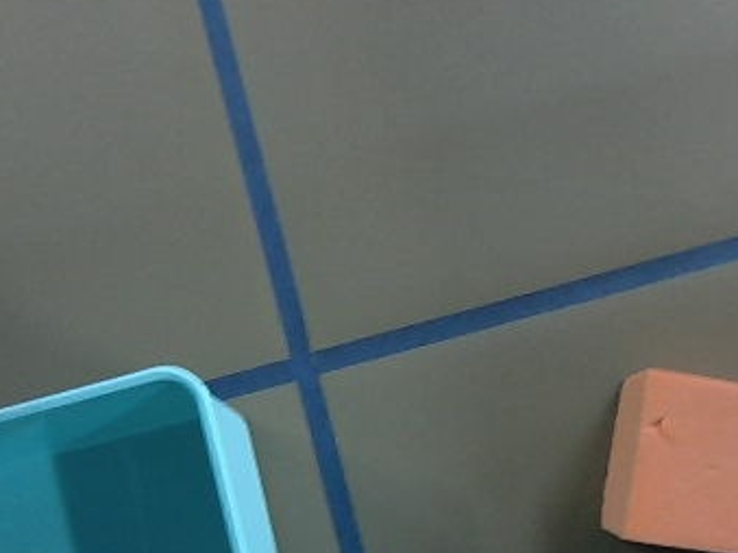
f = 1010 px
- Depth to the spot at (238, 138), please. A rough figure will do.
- 44 cm
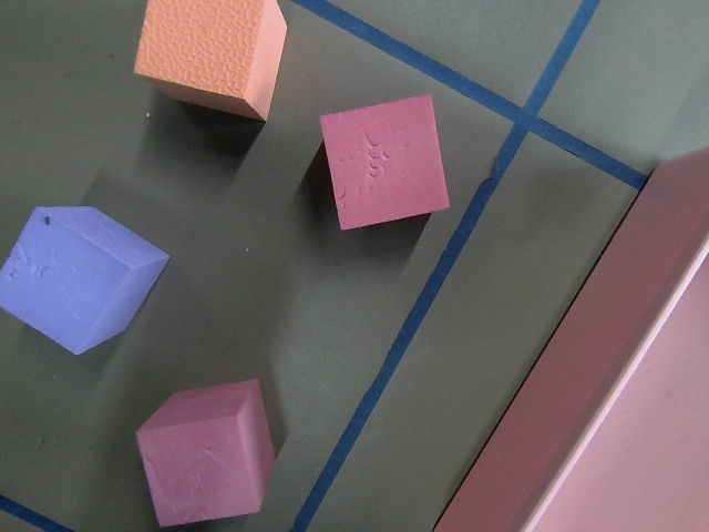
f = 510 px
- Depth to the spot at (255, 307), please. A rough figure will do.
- 34 cm
